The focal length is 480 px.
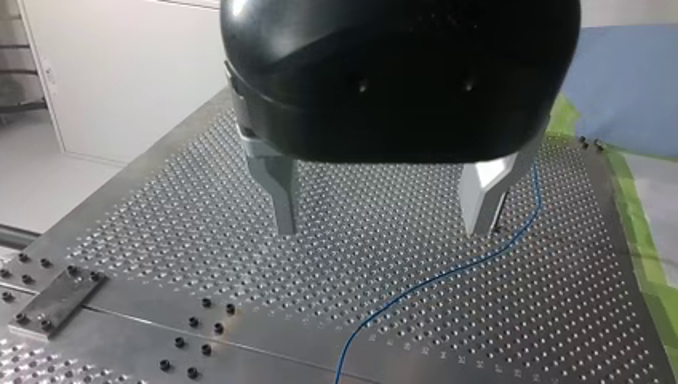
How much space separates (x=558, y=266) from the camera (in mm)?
688

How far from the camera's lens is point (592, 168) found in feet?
3.096

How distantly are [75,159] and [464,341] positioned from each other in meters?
2.023

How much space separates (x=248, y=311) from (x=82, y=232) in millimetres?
271

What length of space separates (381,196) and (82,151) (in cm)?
173.0

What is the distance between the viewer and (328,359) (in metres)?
0.525

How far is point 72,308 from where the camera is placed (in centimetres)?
54.8

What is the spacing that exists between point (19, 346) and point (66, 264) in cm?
12.6

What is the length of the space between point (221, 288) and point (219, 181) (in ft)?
0.803

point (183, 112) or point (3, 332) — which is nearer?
point (3, 332)

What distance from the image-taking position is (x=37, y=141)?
2177mm

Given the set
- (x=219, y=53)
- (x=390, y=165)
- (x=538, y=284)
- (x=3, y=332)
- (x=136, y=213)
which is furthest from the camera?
(x=219, y=53)

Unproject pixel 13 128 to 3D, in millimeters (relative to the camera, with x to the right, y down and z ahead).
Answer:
(-1527, -361, 2246)

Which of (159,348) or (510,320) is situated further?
(510,320)

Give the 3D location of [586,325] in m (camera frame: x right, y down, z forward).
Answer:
(0.296, 0.145, 0.598)

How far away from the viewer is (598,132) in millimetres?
1187

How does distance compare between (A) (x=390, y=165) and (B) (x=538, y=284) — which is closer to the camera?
(B) (x=538, y=284)

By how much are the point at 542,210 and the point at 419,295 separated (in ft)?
1.039

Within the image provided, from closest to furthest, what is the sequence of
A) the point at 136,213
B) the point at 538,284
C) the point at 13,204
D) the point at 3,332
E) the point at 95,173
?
the point at 3,332
the point at 538,284
the point at 136,213
the point at 13,204
the point at 95,173

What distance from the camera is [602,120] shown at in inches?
47.46

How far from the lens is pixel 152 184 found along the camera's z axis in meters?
0.766

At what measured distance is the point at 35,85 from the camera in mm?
2202

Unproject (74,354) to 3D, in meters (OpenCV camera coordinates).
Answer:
(-0.278, 0.152, 0.502)
